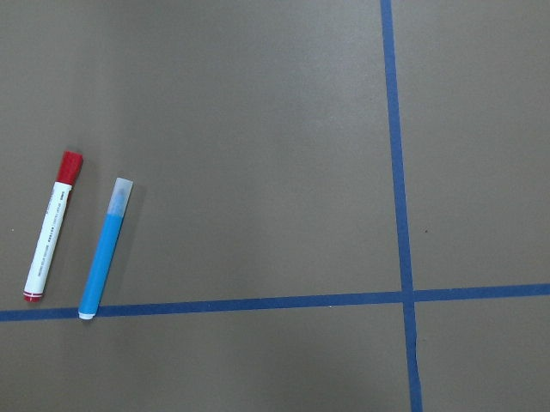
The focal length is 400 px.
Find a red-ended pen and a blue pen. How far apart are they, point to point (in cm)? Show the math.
Red-ended pen: at (71, 162), depth: about 37.5 cm
Blue pen: at (123, 186), depth: about 37.0 cm
Difference across the image: about 5.6 cm
Depth difference = 37.5 - 37.0 = 0.5 cm
Distance = sqrt(difference across the image^2 + depth difference^2) = sqrt(5.6^2 + 0.5^2) = 5.6 cm
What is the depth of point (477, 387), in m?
0.346
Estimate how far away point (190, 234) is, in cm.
37.3
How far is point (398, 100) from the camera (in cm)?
37.2
